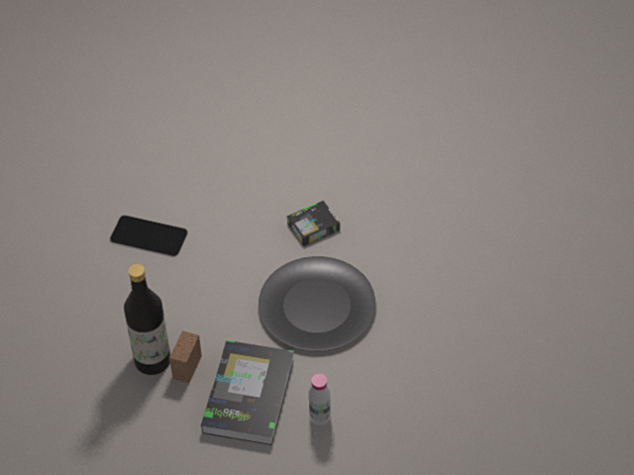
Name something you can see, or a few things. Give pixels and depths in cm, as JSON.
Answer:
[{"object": "bottle", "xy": [319, 400], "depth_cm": 272.8}, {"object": "plate", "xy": [317, 303], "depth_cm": 298.4}]

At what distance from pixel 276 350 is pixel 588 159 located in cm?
89.3

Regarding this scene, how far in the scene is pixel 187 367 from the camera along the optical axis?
2825 millimetres

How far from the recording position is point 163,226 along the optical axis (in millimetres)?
3118

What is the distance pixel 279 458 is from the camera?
275.3cm

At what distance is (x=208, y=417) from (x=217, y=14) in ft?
3.97

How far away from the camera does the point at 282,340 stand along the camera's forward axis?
2.91 metres

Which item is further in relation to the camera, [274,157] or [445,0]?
[445,0]

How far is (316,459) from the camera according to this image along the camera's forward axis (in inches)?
108.28

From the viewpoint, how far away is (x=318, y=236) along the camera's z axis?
308.6 cm

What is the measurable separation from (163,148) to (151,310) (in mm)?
647

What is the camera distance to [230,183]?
10.517ft

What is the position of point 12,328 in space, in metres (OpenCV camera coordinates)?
(-0.639, 0.190, 2.958)

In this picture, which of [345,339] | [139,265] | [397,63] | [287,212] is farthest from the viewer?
[397,63]

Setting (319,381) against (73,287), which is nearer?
(319,381)

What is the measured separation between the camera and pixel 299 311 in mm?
2972

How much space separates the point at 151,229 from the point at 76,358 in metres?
0.36

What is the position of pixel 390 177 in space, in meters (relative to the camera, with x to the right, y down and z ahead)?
(0.168, -0.137, 3.211)
